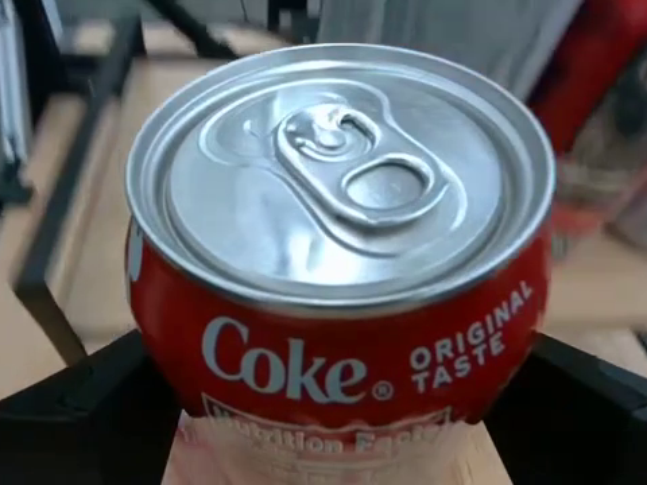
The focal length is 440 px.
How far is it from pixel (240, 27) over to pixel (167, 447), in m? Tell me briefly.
0.658 meters
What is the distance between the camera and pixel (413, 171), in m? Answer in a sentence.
I'd say 0.070 meters.
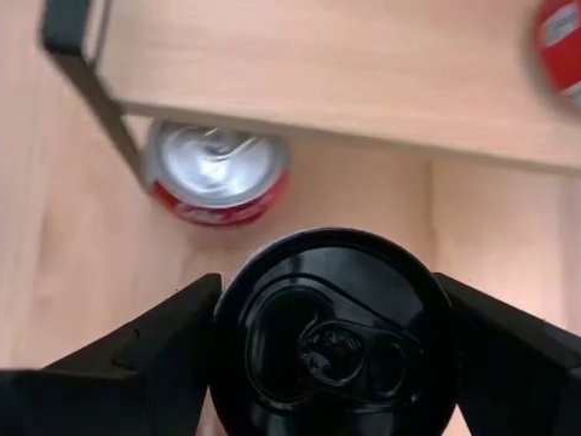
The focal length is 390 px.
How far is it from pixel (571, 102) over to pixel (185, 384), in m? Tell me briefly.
0.184 meters
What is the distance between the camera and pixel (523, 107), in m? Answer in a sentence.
I'd say 0.160 meters.
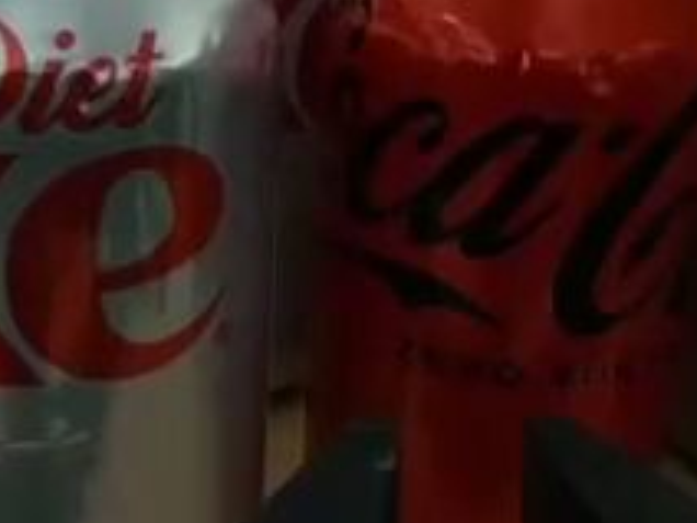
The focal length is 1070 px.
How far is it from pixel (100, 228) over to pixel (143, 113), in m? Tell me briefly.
0.015 meters
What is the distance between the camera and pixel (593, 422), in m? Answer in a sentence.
I'd say 0.163 meters.
